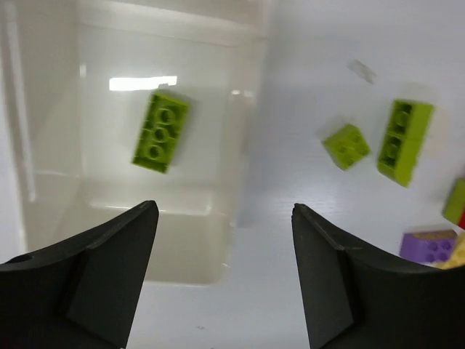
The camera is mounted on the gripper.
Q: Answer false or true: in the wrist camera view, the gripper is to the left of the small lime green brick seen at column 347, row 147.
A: true
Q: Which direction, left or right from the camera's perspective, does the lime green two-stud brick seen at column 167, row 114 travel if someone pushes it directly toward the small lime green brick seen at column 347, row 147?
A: right
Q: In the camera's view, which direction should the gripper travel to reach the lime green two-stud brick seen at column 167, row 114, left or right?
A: left
